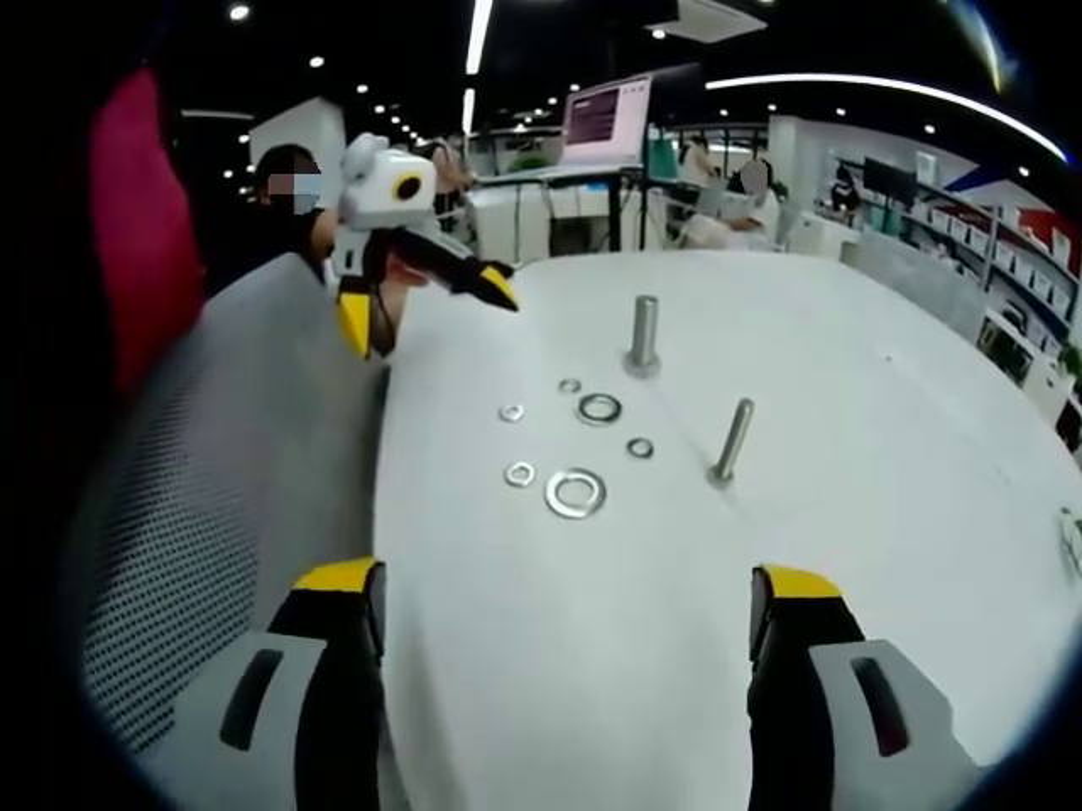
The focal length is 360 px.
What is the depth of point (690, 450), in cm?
23.0
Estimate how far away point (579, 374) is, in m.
0.31
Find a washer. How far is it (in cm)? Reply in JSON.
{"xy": [568, 511], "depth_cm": 19.8}
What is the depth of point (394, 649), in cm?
13.4
